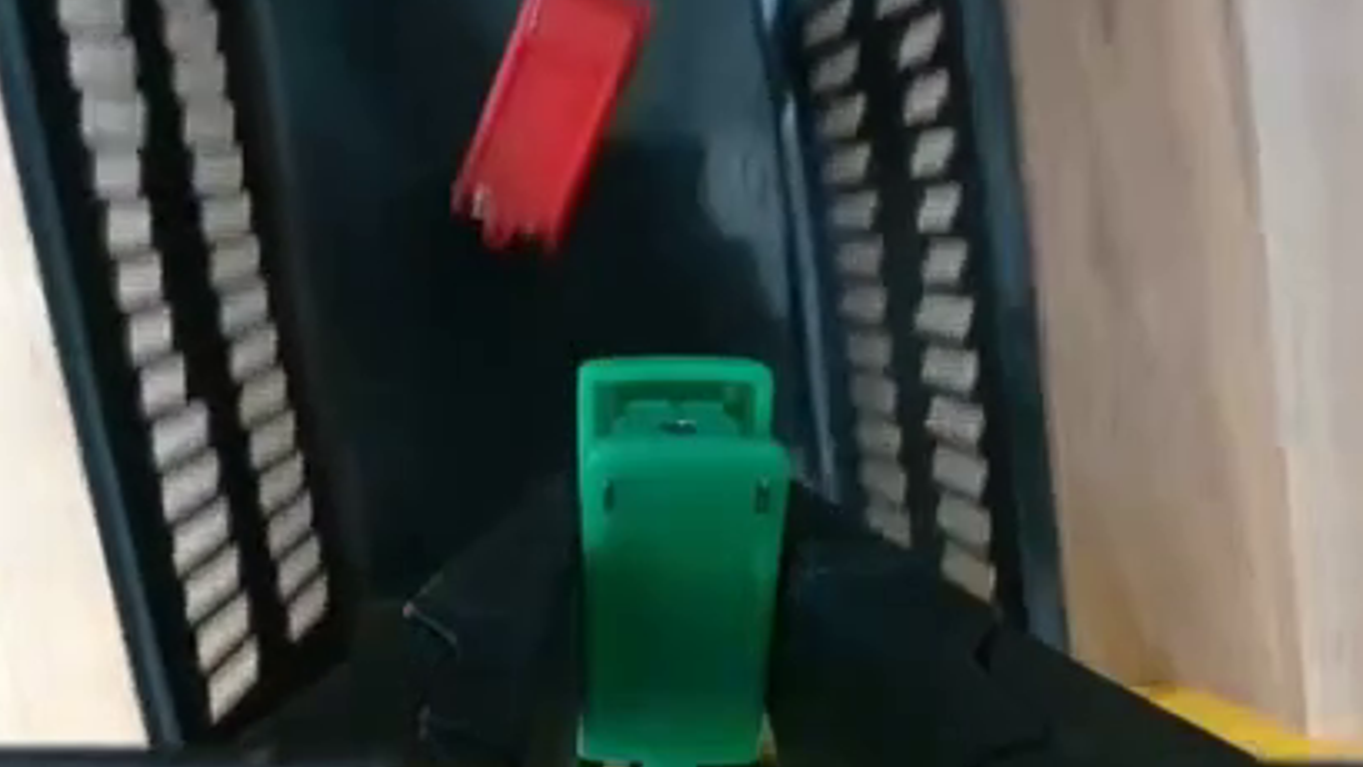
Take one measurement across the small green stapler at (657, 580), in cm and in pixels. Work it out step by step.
Actual size ≈ 1.6 cm
Endpoints: (581, 580), (778, 580)
Size in the image = 778 − 581 = 197 px
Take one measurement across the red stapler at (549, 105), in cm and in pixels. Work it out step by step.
Actual size ≈ 1.8 cm
Endpoints: (491, 82), (609, 129)
Size in the image = √((609 − 491)² + (129 − 82)²) = 127 px
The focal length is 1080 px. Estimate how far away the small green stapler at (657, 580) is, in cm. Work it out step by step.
Depth = focal length × actual size ÷ size in the image = 1080 × 1.6 ÷ 197 = 8.8 cm
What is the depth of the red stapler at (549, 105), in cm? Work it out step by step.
Depth = focal length × actual size ÷ size in the image = 1080 × 1.8 ÷ 127 = 15.3 cm
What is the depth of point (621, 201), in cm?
17.4
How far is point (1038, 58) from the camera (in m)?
0.172
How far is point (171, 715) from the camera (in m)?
0.131
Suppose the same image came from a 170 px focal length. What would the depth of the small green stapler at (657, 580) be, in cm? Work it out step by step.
Depth = focal length × actual size ÷ size in the image = 170 × 1.6 ÷ 197 = 1.4 cm
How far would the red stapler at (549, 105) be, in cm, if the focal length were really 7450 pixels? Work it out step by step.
Depth = focal length × actual size ÷ size in the image = 7450 × 1.8 ÷ 127 = 105.6 cm
